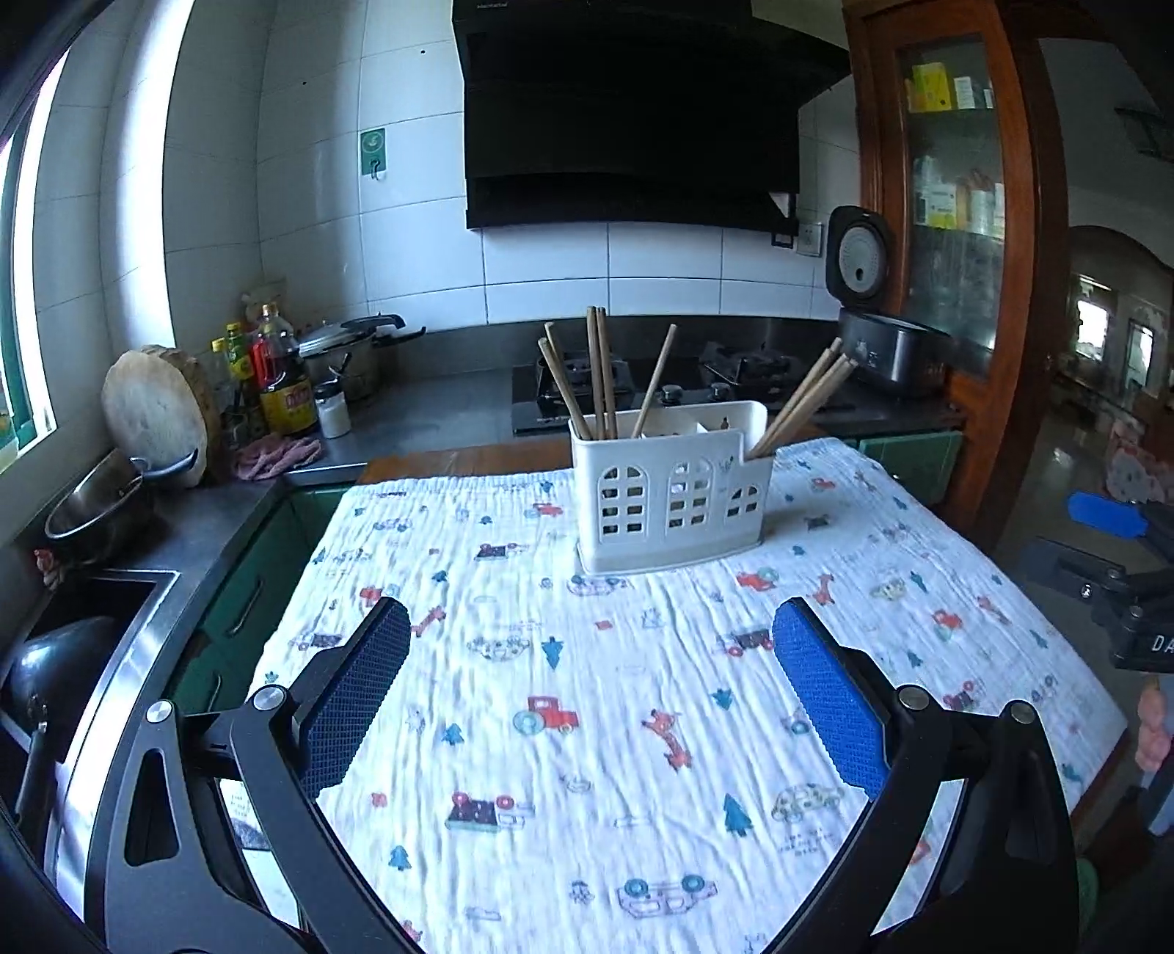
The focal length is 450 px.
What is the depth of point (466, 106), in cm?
77.9
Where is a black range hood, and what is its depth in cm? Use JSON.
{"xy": [601, 111], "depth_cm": 83.3}
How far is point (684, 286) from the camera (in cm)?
117.6
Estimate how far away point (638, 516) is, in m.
0.408
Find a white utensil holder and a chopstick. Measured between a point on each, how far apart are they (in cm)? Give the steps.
White utensil holder: pixel (679, 494), depth ~ 40.2 cm
Chopstick: pixel (544, 346), depth ~ 30.9 cm
Offset in the image plane ~ 15.6 cm
Depth offset = 40.2 - 30.9 = 9.3 cm
Distance = sqrt(offset in the image plane**2 + depth offset**2) = sqrt(15.6**2 + 9.3**2) = 18.2 cm
